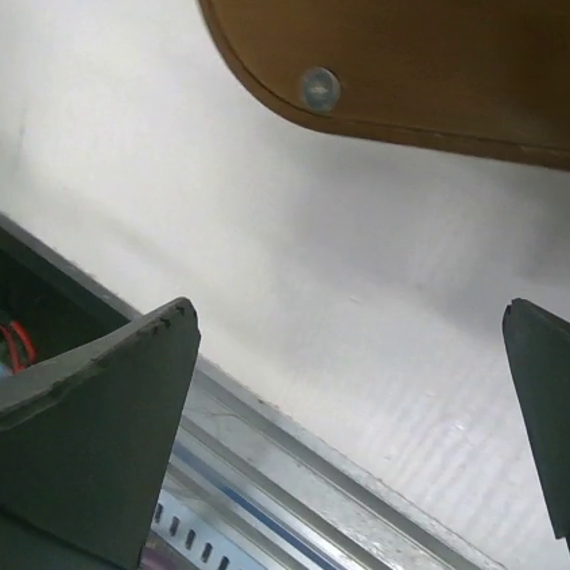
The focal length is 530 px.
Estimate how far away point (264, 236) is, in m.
0.20
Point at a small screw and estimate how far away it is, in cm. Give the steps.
Location: (320, 85)
Edges: (320, 68), (320, 111)
Size in the image = 111 − 68 = 43 px
True size ≈ 1.3 cm
Depth = focal length × true size ÷ size in the image = 530 × 1.3 ÷ 43 = 16.0 cm
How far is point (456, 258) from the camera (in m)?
0.17
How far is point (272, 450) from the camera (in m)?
0.22
